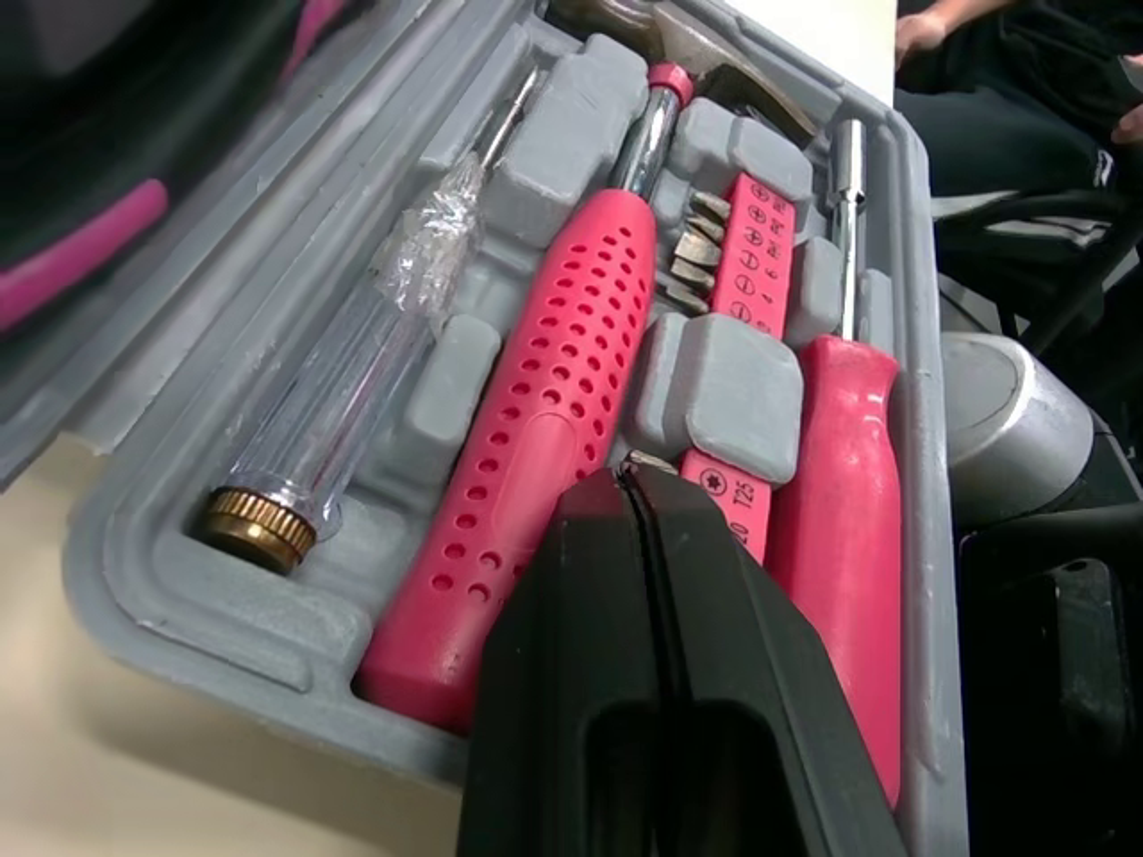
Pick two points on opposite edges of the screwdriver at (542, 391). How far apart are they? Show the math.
Physical size ≈ 2.0 cm
Edge pixels: (495, 370), (615, 424)
Apparent size = sqrt((615 - 495)^2 + (424 - 370)^2) = 132 px
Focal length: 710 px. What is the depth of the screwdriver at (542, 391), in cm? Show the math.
Distance from the camera = focal length * physical size / apparent size = 710 * 2.0 / 132 = 10.8 cm
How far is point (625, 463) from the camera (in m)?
0.113
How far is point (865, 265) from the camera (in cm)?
16.7
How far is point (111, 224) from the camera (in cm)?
9.1
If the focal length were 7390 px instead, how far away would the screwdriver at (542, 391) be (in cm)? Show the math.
Distance from the camera = focal length * physical size / apparent size = 7390 * 2.0 / 132 = 112.0 cm
